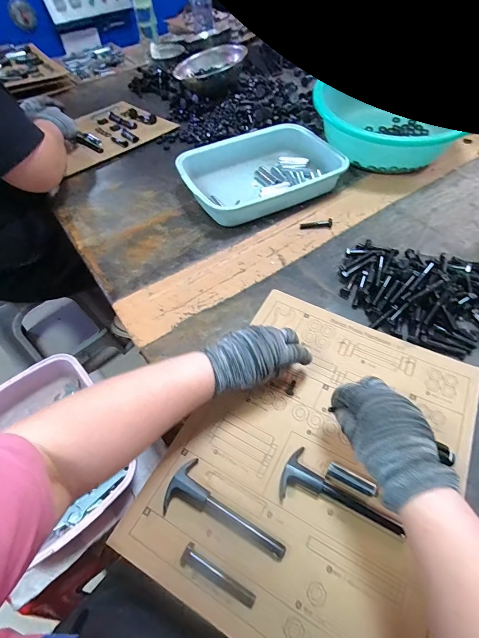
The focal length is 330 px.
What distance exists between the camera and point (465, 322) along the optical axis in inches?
19.76

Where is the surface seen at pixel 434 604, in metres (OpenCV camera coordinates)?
(0.129, 0.189, 0.221)

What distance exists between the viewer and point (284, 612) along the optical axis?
0.30 meters

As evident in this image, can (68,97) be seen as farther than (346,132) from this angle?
Yes

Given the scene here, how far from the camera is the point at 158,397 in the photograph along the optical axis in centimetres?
31.4

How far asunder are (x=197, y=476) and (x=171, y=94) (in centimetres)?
117.0

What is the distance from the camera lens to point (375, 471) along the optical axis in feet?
0.93

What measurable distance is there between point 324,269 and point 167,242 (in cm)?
30.0

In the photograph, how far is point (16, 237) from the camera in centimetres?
77.7

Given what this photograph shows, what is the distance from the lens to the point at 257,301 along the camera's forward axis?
0.54 m

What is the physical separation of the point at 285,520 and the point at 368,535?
0.08m

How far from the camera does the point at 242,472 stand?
373 millimetres

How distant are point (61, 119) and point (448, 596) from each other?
1.13 meters

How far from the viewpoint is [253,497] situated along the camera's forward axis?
356 millimetres

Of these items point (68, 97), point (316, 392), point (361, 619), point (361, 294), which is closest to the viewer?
point (361, 619)

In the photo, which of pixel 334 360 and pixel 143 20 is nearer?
pixel 334 360

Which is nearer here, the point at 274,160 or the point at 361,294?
the point at 361,294

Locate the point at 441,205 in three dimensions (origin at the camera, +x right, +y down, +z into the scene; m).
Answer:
(0.408, -0.229, 0.670)

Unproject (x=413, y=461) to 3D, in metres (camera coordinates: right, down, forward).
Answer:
(0.139, 0.113, 0.266)

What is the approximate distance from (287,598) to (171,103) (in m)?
1.25

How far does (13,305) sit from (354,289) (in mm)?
961

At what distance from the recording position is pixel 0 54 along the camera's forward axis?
125.6cm

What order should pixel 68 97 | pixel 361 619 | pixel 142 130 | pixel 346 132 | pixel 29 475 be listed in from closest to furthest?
pixel 29 475 → pixel 361 619 → pixel 346 132 → pixel 142 130 → pixel 68 97
